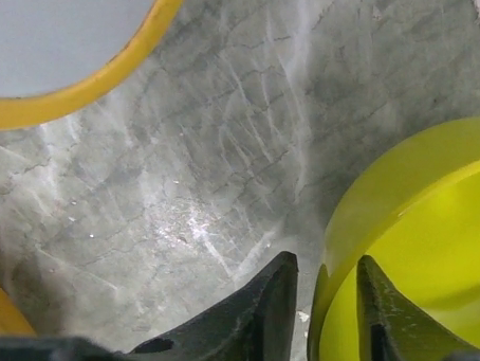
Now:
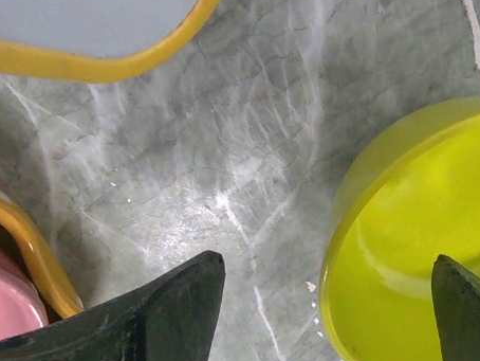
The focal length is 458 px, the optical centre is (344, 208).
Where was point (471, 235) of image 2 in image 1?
[479, 260]
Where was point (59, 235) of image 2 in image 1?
[14, 275]
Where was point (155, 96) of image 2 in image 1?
[114, 121]
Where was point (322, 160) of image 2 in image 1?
[312, 184]
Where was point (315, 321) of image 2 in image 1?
hidden
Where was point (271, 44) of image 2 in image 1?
[247, 58]
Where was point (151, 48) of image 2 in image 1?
[89, 78]
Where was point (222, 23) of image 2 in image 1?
[187, 35]
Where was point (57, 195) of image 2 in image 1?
[7, 232]
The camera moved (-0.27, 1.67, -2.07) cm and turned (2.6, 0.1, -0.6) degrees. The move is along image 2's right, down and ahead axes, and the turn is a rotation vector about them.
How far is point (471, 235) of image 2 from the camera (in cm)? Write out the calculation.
In image 1: (479, 260)
Lens distortion: small
Without the rotation = (479, 260) rotated by (-2.6, -0.1, 0.6) degrees = (478, 283)
Shift in y = 283 - 235 = 48 px
Pixels from centre = 283 - 208 = 75 px
Depth = (focal length * move down - pixels from centre * move ahead) / shift = (458 * 1.67 - 75 * (-2.07)) / 48 = (764.86 - (-155.25)) / 48 = 920.11 / 48 = 19.2 cm
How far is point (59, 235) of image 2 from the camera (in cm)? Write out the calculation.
In image 1: (14, 275)
Lens distortion: too large to triangulate
Depth ~ 16.1 cm
